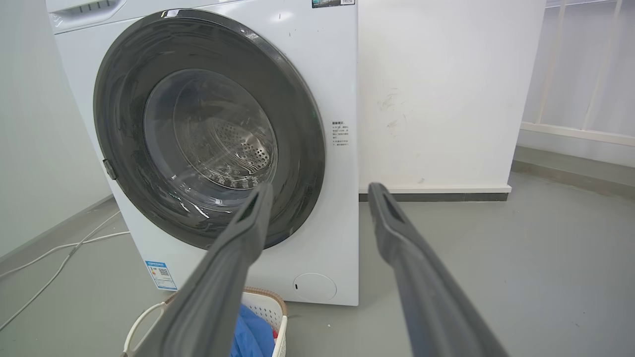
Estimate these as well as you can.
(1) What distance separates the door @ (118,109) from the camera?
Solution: roughly 47.5cm
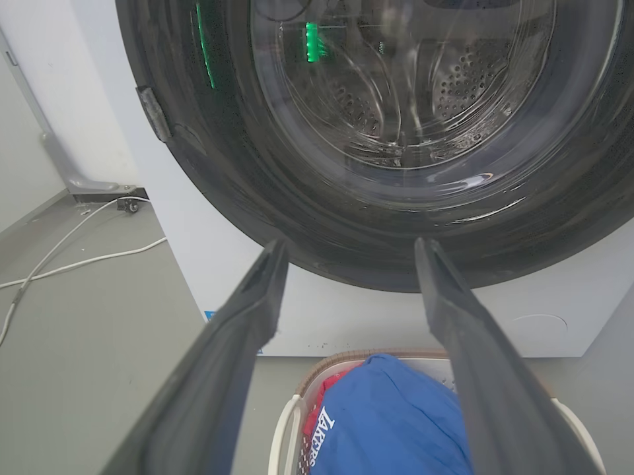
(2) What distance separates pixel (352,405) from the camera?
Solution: roughly 36.6cm
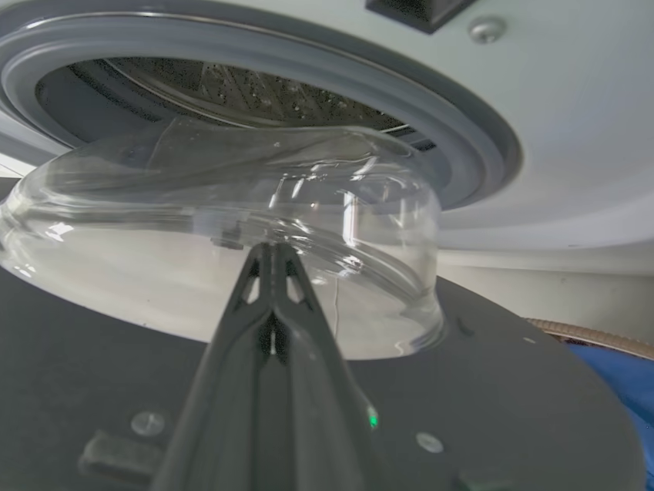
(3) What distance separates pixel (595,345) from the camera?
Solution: roughly 39.4cm
